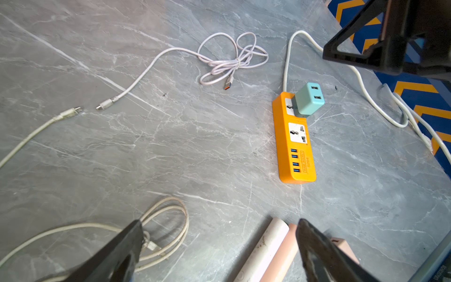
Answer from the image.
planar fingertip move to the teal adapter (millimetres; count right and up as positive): (143, 23)
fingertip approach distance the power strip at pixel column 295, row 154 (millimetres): 162
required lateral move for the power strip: right
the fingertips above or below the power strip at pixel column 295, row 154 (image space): below
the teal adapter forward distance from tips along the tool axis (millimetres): 195
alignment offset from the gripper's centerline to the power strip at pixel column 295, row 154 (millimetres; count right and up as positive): (125, -53)
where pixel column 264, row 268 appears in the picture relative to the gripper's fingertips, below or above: below
